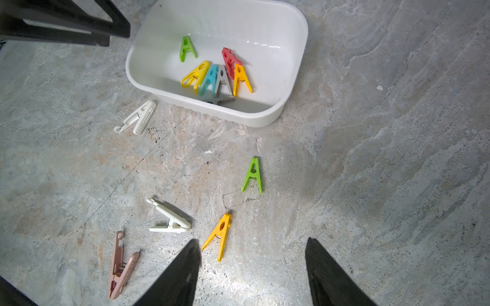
Please say if the white clothespin at (142,115) is on the left or right of the tool. -> Left.
Please say if the yellow clothespin at (220,232) is on the left or right of the tool. -> Left.
Figure out the distance from the fingertips to the green clothespin at (254,173). Round it. -> 6 inches.
Estimate how much forward motion is left before the fingertips draw level with the white clothespin at (142,115). Round it. -> 9 inches.
